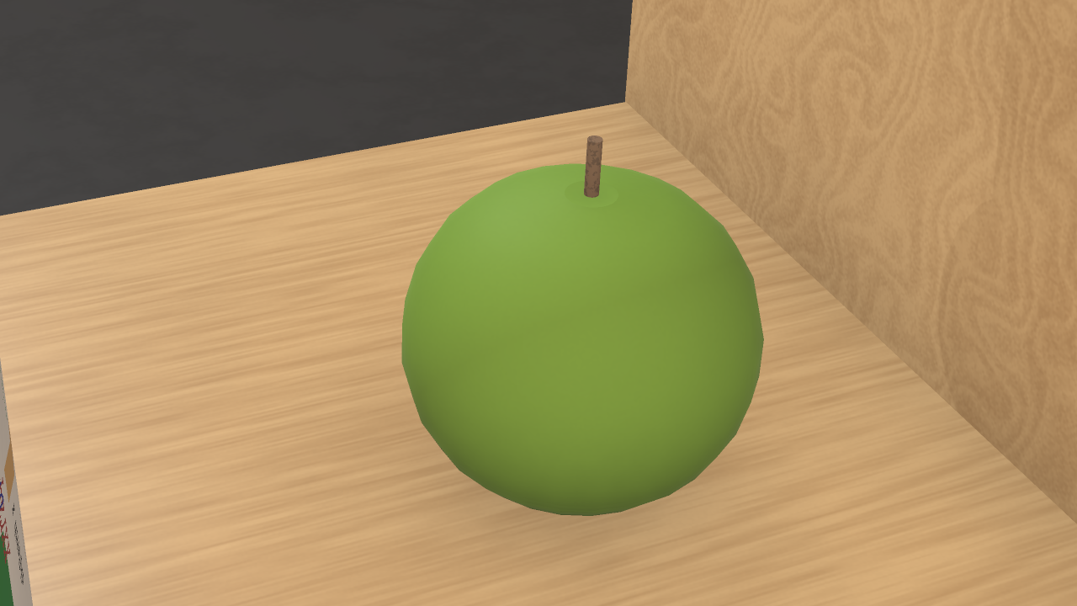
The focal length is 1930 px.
Tell me the depth offset from the point at (x=683, y=344) to the point at (x=368, y=36). [mm]
845 millimeters

How far back from the lens is the point at (x=769, y=339) (mm)?
386 millimeters

How far into the scene is the point at (x=204, y=72), counting from the camera (mm)?
1102 millimeters

Measure how much further back the point at (x=895, y=244) is relative to the point at (x=557, y=578). [mm]
52 millimeters

